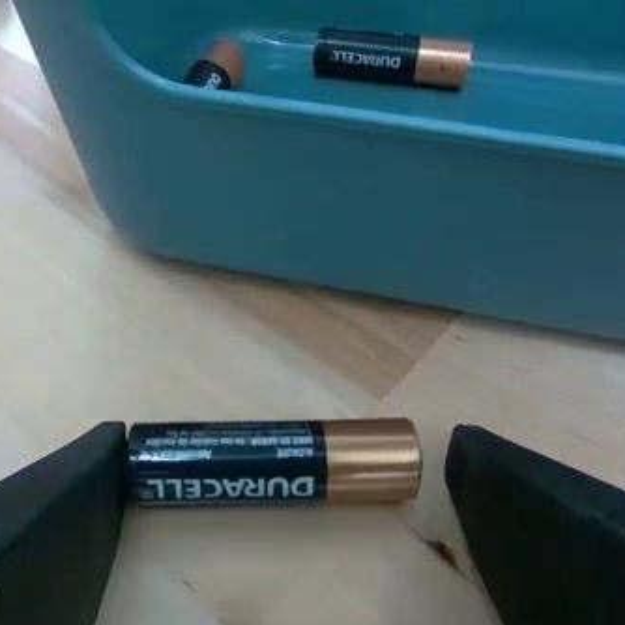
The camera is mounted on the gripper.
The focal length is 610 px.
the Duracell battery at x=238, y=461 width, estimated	0.013 m.
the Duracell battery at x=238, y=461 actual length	0.047 m.
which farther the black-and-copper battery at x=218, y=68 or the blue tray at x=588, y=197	The black-and-copper battery.
